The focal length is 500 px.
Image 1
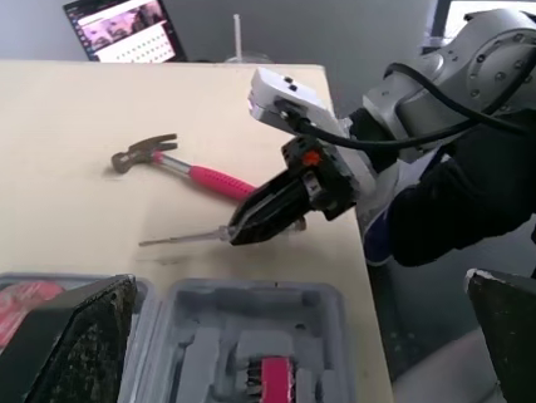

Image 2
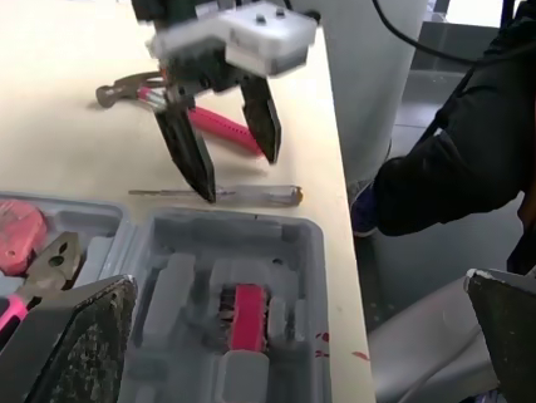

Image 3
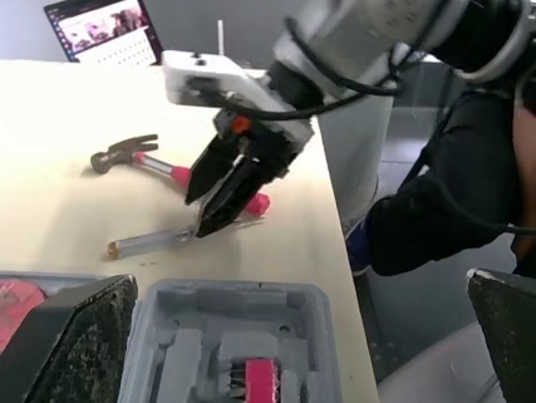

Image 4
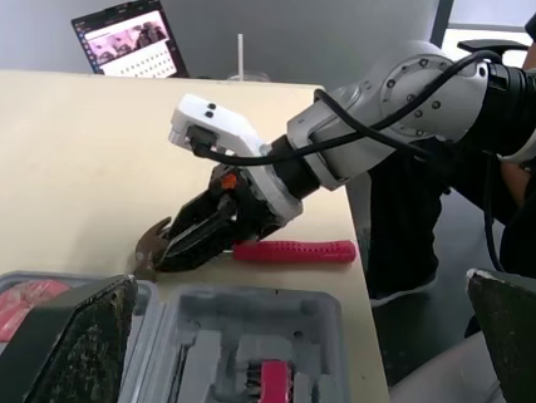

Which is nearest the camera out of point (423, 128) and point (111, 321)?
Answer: point (111, 321)
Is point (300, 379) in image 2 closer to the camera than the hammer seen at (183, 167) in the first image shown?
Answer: Yes.
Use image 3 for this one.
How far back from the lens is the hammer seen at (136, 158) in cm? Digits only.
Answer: 48.3
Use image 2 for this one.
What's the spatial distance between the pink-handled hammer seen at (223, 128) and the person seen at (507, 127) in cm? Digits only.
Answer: 64.1
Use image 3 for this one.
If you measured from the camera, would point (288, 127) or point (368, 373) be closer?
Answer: point (368, 373)
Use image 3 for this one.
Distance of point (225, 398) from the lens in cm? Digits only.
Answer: 25.5
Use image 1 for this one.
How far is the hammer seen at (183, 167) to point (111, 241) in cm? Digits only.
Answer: 11.0
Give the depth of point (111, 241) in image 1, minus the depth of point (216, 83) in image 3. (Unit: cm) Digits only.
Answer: 8.3
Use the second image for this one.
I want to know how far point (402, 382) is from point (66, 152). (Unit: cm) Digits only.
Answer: 35.3
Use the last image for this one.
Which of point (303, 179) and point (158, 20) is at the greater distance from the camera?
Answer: point (158, 20)
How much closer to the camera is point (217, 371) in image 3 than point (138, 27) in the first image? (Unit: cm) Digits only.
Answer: 77.8
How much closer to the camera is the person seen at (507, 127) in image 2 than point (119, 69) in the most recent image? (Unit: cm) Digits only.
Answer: 14.7
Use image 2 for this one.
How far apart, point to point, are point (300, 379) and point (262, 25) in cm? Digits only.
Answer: 18.6
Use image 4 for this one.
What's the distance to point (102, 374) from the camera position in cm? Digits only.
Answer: 8.0
